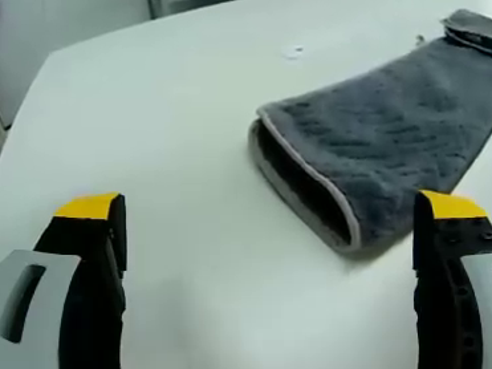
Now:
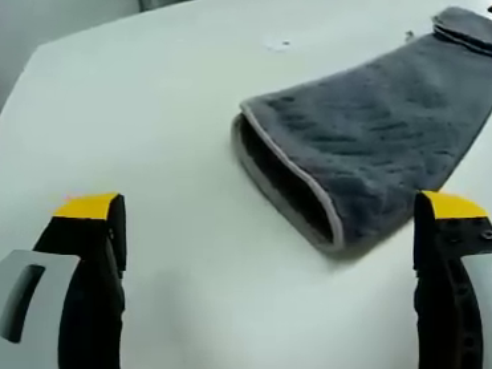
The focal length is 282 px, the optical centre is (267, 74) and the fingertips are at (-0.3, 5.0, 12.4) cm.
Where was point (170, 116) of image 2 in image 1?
[185, 122]
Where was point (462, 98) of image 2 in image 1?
[472, 101]
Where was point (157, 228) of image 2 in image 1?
[170, 233]
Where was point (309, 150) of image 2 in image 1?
[326, 155]
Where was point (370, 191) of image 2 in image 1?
[385, 193]
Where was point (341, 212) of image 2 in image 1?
[359, 214]
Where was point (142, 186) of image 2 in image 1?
[154, 192]
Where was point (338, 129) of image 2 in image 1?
[353, 134]
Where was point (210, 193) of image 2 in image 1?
[226, 197]
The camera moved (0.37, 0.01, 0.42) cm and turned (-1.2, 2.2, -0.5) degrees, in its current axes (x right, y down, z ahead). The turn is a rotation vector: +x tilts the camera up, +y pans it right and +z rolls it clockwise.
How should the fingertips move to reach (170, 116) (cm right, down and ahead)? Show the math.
Match in image 1: (185, 122)
Lens distortion: small
Corrected for the turn = (185, 122) rotated by (1.2, -2.2, 0.5) degrees = (173, 116)
Shift in x = 173 - 170 = 3 px, too small to triangulate
Depth ~ 28.6 cm
Right of the camera ~ -10.4 cm
Down from the camera ~ 4.4 cm
From the fingertips = (right, down, depth) - fingertips = (-10.4, 4.4, 28.6) - (-0.3, 5.0, 12.4) = (-10.1, -0.6, 16.2) cm
If I closed now, would that point be between the fingertips? no
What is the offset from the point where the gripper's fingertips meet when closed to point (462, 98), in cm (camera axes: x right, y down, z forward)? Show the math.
Match in image 1: (472, 101)
Lens distortion: too large to triangulate
Depth ~ 25.5 cm
Right of the camera ~ 21.3 cm
Down from the camera ~ 2.7 cm
From the fingertips = (right, down, depth) - fingertips = (21.3, 2.7, 25.5) - (-0.3, 5.0, 12.4) = (21.6, -2.3, 13.1) cm
If I closed now, would that point be between the fingertips? no
